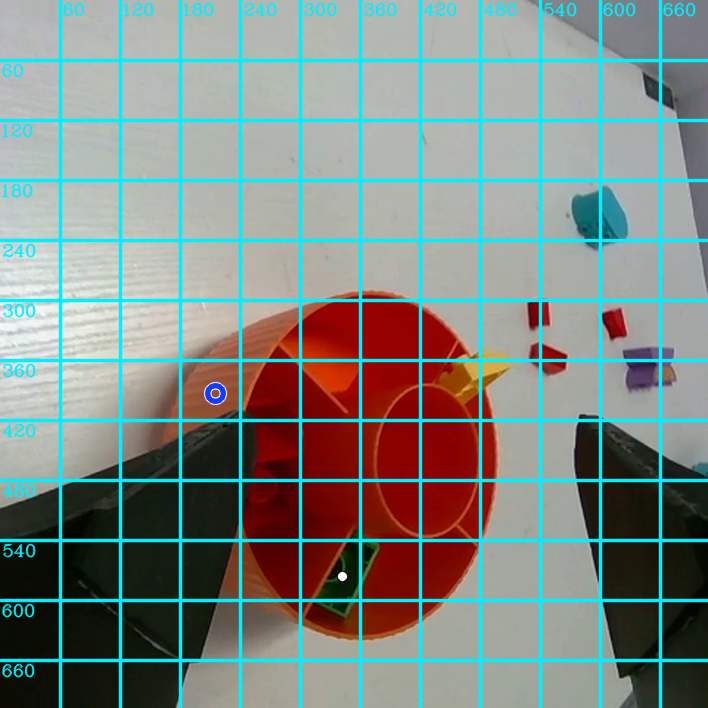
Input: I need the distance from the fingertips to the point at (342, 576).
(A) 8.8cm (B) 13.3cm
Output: (B)
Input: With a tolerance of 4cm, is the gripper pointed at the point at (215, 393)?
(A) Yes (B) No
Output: (B)
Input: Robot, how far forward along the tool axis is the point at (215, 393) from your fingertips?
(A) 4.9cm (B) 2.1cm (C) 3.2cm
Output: (A)
